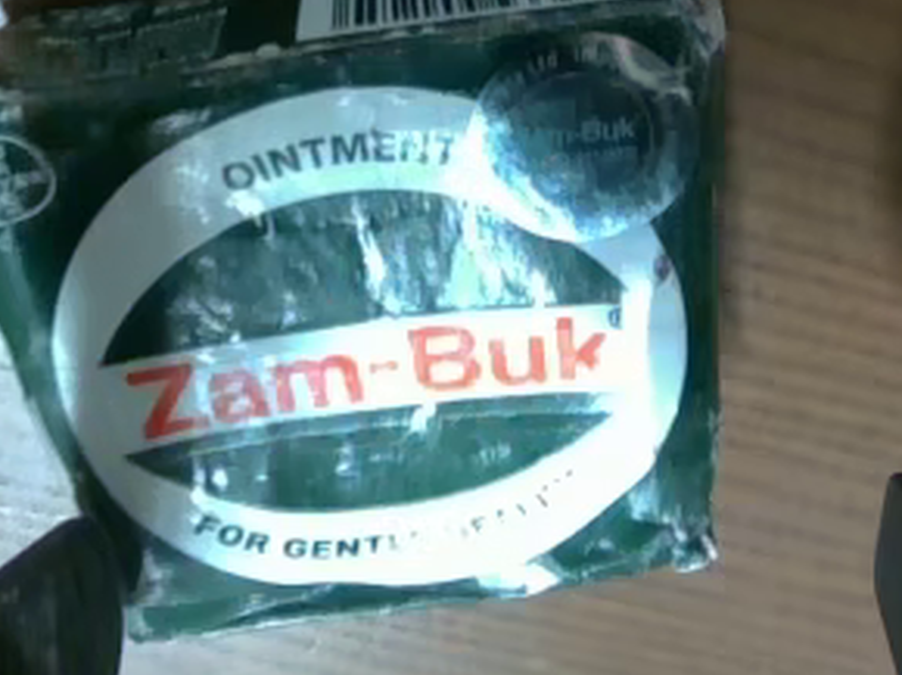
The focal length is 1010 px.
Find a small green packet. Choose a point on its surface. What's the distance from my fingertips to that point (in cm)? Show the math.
Where the fingertips would meet: at (464, 583), depth: about 9.5 cm
Small green packet: at (321, 200), depth: about 8.3 cm
Forward = object depth - fingertip depth = 8.3 - 9.5 = -1.2 cm
Right of the fingertips: about -1.2 cm
Down from the fingertips: about -3.6 cm
Straight-line distance = sqrt(forward^2 + right^2 + down^2) = sqrt((-1.2)^2 + (-1.2)^2 + (-3.6)^2) = 4.0 cm
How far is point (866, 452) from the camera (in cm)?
13.3
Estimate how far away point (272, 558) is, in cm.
9.8
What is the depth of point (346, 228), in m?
0.084
